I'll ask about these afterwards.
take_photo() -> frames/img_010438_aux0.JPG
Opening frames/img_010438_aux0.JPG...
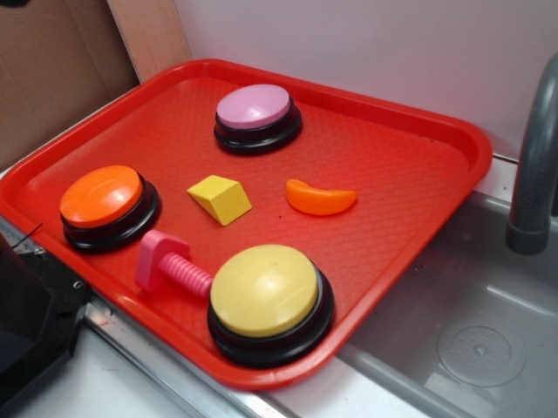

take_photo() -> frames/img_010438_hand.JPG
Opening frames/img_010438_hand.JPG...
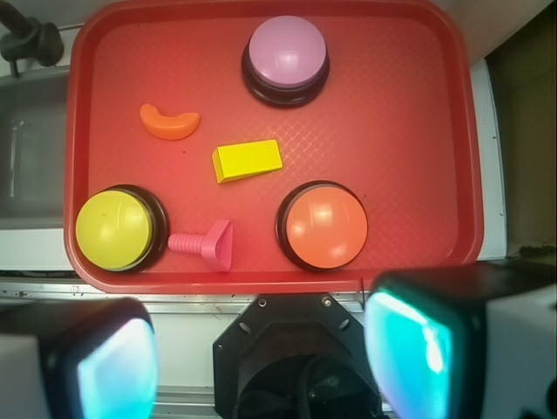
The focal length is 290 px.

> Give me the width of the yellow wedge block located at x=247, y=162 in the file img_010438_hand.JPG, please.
0.031 metres or so.
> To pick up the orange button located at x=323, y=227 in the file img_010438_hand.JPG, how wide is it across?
About 0.082 metres, judging by the image.
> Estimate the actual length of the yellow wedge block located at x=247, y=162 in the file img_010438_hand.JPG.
I'd put the yellow wedge block located at x=247, y=162 in the file img_010438_hand.JPG at 0.065 metres.
